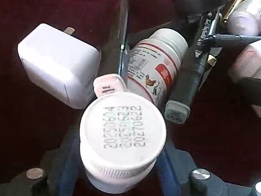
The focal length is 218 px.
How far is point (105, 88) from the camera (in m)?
0.091
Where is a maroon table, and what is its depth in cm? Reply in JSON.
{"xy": [34, 0], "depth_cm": 20.4}
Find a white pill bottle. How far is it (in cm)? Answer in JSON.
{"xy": [122, 143], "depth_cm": 7.2}
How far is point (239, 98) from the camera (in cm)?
15.0
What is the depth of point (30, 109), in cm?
13.4
